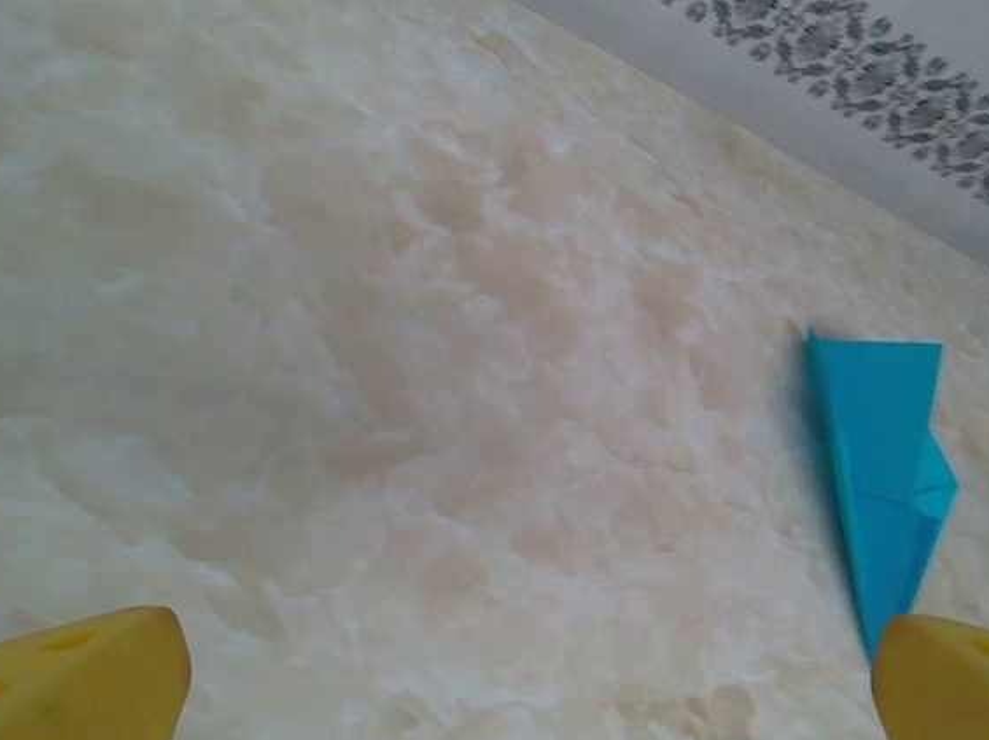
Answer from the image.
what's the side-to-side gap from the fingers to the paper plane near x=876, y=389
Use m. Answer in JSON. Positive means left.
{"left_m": -0.201}
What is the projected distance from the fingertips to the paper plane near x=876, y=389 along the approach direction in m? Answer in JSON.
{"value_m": 0.290}
